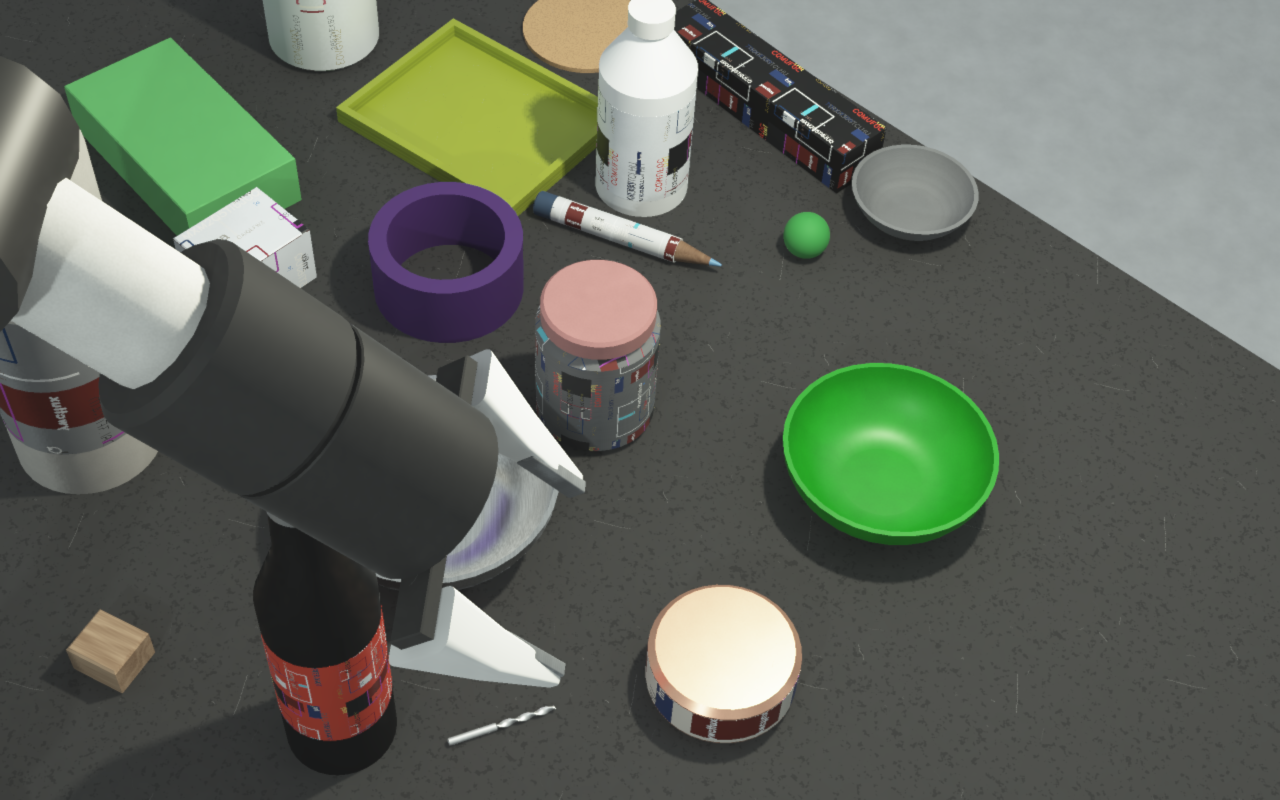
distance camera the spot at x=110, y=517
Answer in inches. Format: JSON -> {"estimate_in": 40}
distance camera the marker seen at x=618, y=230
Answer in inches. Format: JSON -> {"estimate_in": 46}
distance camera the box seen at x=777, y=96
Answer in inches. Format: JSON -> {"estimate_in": 48}
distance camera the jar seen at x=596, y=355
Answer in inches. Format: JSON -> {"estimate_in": 39}
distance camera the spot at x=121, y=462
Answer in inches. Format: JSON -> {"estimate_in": 40}
